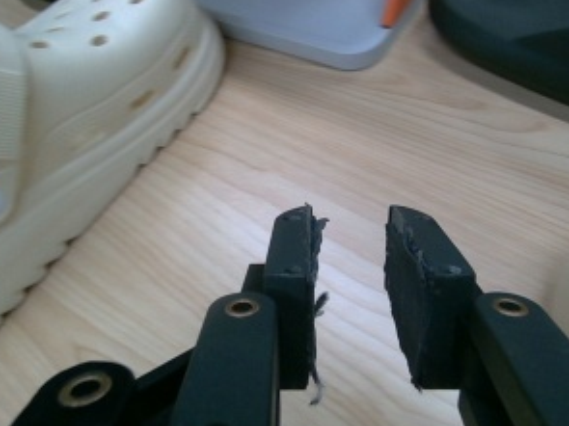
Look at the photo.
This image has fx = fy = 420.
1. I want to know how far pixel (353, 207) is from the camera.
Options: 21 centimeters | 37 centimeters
21 centimeters
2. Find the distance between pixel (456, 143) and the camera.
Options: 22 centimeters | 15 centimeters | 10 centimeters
22 centimeters
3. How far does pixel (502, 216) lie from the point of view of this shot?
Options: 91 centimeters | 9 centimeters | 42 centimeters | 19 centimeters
19 centimeters
